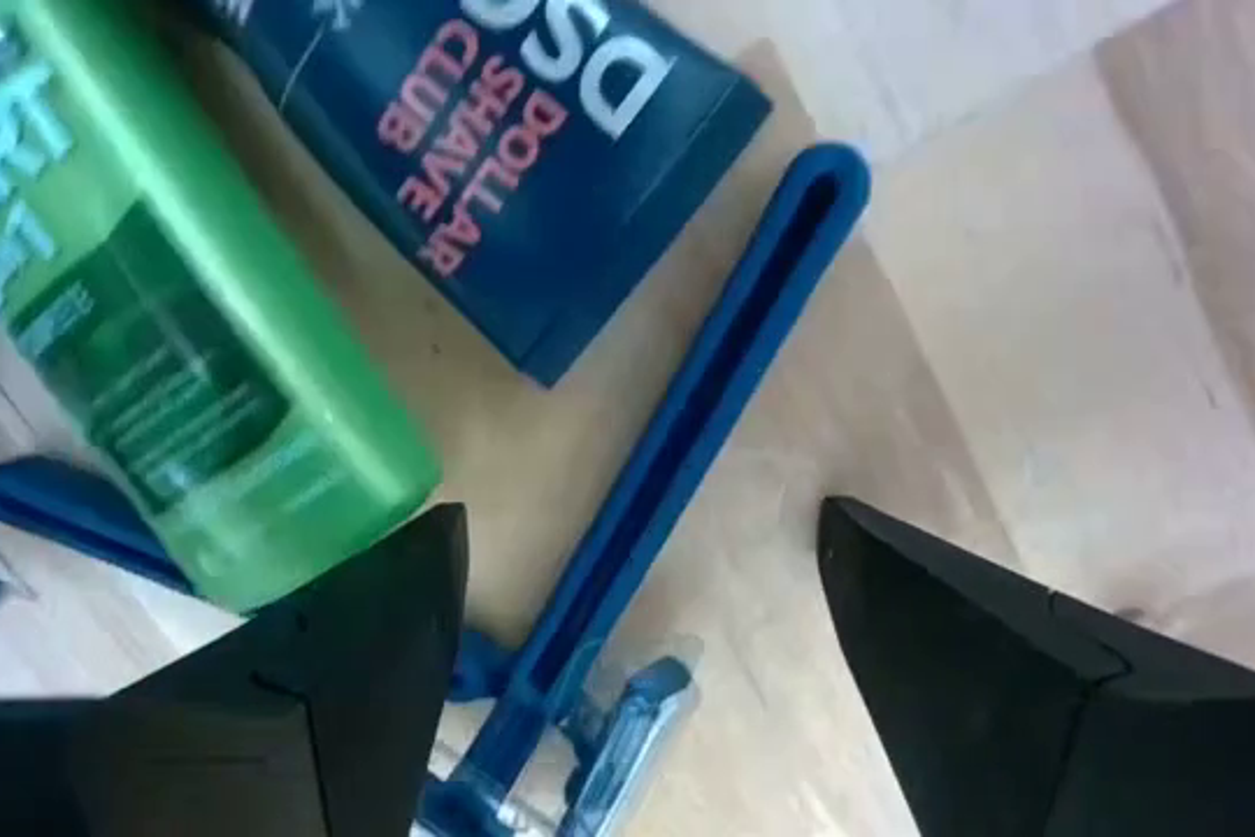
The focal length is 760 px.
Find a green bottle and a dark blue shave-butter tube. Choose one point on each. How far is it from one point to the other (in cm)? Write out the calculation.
Green bottle: pixel (38, 140), depth ≈ 7.9 cm
Dark blue shave-butter tube: pixel (528, 129), depth ≈ 8.1 cm
Offset in the image plane ≈ 5.2 cm
Depth offset = 8.1 - 7.9 = 0.2 cm
Total distance = sqrt(offset in the image plane^2 + depth offset^2) = sqrt(5.2^2 + 0.2^2) = 5.2 cm
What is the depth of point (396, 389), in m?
0.109
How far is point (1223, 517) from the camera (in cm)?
9.5
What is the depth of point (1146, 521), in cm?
9.7
